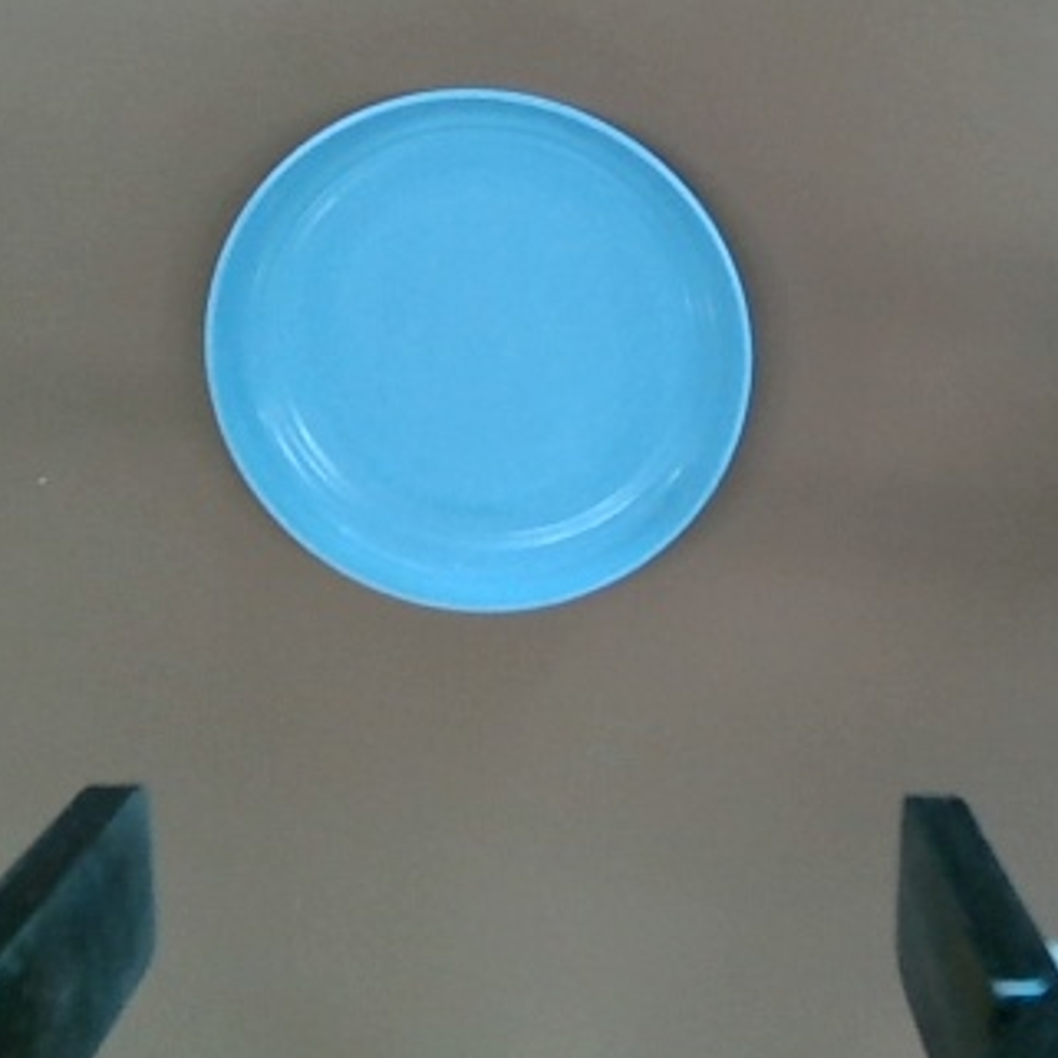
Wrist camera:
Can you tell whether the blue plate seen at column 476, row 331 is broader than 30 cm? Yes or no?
No
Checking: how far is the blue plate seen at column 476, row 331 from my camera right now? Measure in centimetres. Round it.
48
